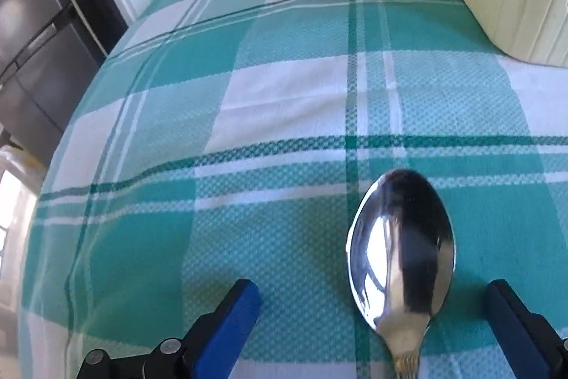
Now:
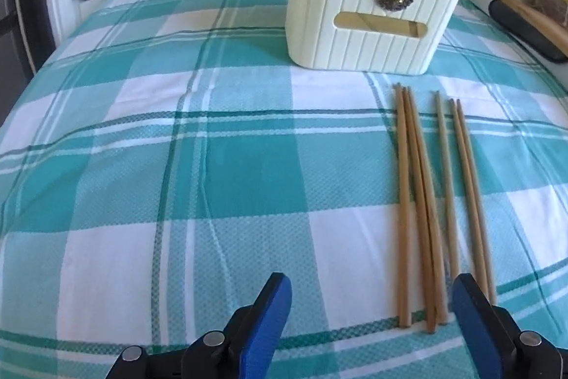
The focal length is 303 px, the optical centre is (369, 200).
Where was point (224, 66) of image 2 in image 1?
[397, 49]
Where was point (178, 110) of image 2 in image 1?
[349, 133]
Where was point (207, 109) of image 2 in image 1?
[402, 131]
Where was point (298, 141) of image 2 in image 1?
[553, 198]
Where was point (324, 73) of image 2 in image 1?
[544, 71]
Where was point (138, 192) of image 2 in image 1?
[306, 303]
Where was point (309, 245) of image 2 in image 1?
out of view
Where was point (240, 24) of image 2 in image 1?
out of view
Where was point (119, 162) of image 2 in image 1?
[252, 235]
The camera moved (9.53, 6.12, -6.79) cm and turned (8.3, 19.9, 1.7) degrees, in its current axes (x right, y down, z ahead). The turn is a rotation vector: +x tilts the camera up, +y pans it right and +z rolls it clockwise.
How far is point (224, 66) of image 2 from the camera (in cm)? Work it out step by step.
In image 1: (397, 49)
Lens distortion: too large to triangulate
Estimated depth ≈ 24.8 cm
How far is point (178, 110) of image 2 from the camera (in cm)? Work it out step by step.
In image 1: (349, 133)
Lens distortion: too large to triangulate
Estimated depth ≈ 20.3 cm
